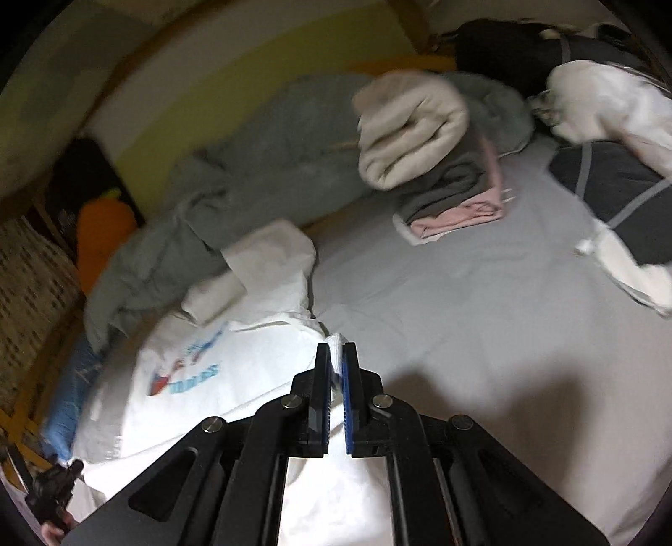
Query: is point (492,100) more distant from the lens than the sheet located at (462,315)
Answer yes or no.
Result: Yes.
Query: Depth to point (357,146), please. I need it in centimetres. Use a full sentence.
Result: Point (357,146) lies at roughly 47 cm from the camera.
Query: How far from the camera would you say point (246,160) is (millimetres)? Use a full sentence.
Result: From the viewpoint of this photo, point (246,160) is 701 mm away.
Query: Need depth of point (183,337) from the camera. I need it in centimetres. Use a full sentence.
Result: Point (183,337) lies at roughly 41 cm from the camera.
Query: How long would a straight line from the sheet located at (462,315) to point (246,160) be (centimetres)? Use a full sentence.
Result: The 3D distance between the sheet located at (462,315) and point (246,160) comes to 75 cm.
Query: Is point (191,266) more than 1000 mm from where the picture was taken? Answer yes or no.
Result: No.
